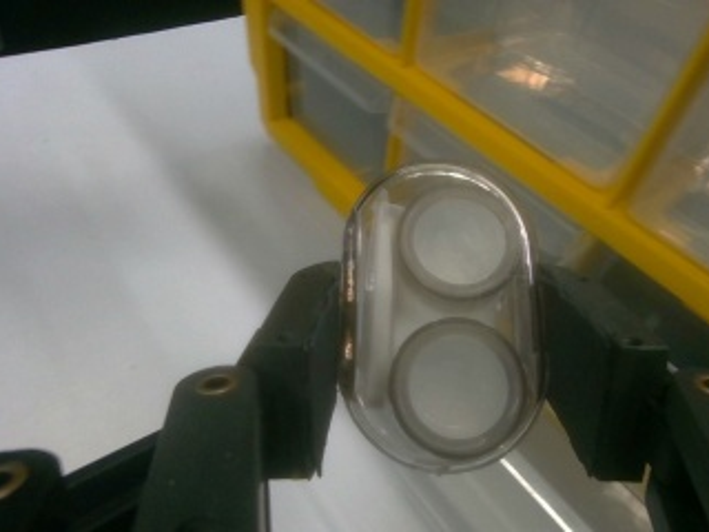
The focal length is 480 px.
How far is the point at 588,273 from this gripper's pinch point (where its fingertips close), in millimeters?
114

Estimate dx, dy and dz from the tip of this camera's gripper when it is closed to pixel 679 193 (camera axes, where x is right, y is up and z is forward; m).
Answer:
(0.093, 0.031, 0.045)

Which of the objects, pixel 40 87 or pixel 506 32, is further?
pixel 40 87

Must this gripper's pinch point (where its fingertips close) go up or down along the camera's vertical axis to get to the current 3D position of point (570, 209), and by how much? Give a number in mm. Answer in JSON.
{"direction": "up", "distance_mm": 29}

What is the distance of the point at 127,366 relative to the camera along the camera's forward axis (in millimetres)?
256

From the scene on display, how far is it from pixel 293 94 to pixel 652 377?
1.060 ft

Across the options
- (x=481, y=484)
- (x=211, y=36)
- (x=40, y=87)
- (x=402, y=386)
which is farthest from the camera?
(x=211, y=36)

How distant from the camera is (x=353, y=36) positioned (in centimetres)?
25.6

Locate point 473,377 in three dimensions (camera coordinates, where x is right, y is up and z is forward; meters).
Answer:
(0.020, -0.018, 0.078)

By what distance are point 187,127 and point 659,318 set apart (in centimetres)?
35.2

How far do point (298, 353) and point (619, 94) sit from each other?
0.512 feet

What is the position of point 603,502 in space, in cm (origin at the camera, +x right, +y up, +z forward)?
(11.8, -11.2, 21.8)

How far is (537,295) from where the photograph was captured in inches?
3.35

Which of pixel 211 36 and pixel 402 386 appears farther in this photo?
pixel 211 36

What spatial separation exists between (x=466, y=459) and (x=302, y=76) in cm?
30.2

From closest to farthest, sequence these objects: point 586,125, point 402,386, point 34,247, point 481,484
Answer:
point 402,386
point 586,125
point 481,484
point 34,247

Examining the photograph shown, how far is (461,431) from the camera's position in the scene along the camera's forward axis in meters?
0.07

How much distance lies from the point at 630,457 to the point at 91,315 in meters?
0.28

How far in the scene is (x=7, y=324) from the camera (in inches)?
10.61

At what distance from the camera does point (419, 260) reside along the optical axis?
83 mm

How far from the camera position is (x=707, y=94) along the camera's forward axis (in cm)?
13.7

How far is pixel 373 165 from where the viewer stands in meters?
0.30

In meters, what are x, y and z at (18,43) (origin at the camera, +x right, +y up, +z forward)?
(-0.295, 0.197, 0.450)

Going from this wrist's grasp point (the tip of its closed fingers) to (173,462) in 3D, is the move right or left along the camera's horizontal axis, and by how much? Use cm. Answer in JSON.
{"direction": "left", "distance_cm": 3.7}

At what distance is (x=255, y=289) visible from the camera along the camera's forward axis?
0.29 metres

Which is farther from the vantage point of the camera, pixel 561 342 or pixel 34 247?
pixel 34 247
